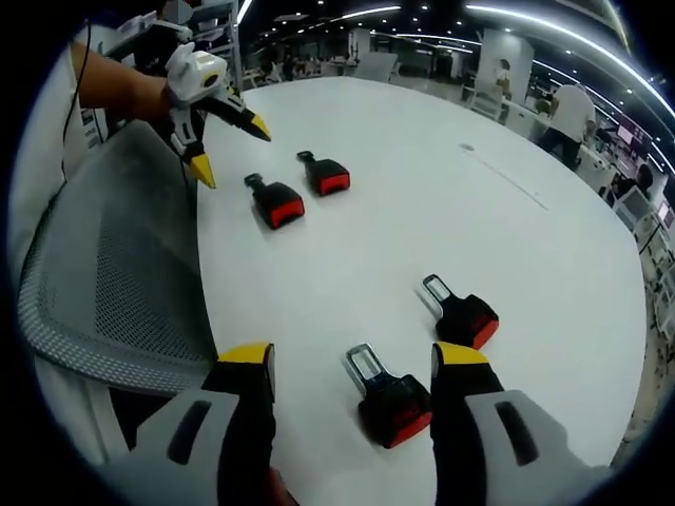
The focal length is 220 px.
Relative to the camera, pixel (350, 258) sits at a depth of 249 millimeters.
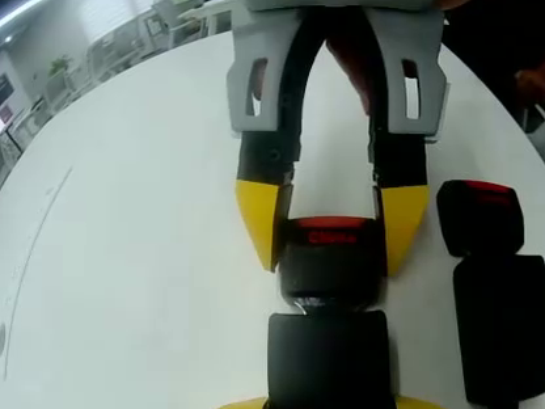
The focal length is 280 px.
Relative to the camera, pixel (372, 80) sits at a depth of 114 millimeters.
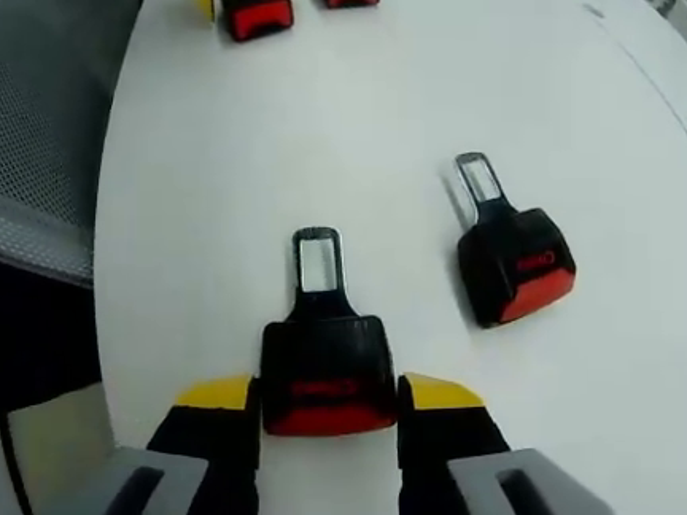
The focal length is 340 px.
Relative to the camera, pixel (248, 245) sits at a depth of 158 millimeters.
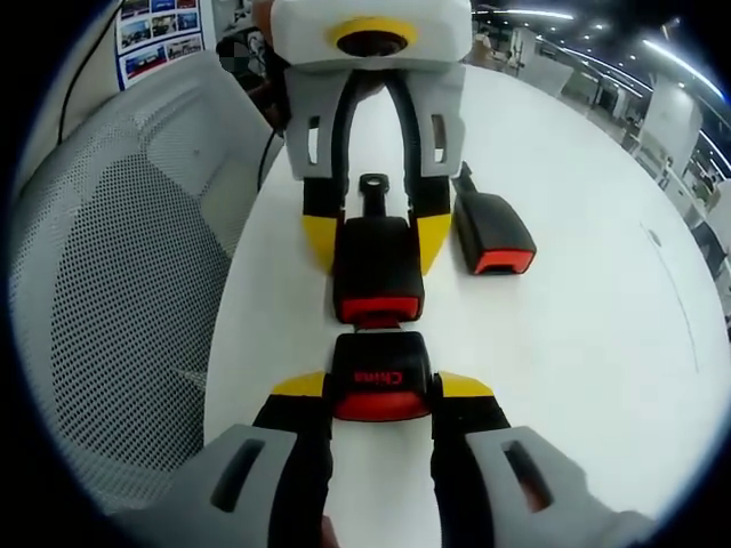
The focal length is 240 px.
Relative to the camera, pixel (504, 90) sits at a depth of 509 millimeters.
